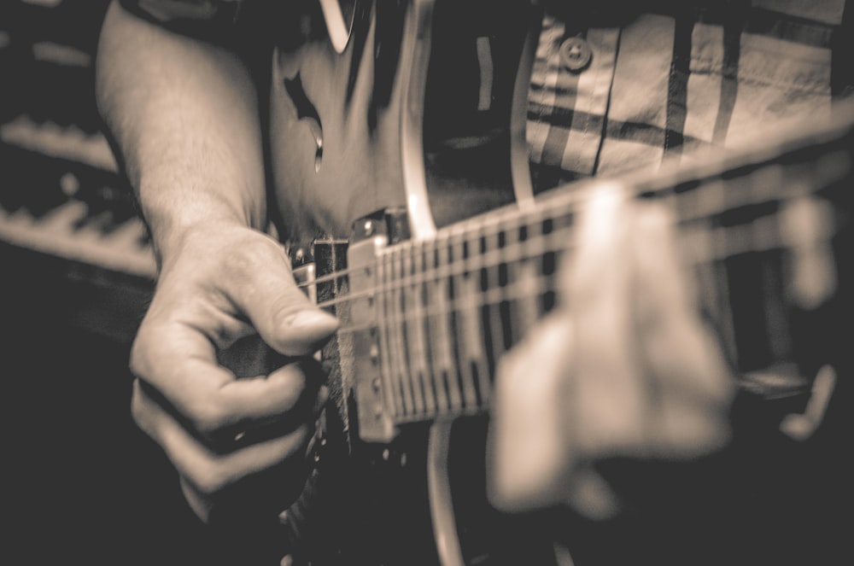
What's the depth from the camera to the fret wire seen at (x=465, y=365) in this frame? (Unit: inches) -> It's about 9.4 in away.
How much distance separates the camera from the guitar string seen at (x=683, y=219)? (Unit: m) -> Estimated at 0.190 m.
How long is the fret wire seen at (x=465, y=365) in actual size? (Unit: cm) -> I make the fret wire seen at (x=465, y=365) about 5.6 cm.
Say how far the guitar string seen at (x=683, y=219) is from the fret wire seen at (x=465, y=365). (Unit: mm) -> That's roughly 83 mm.
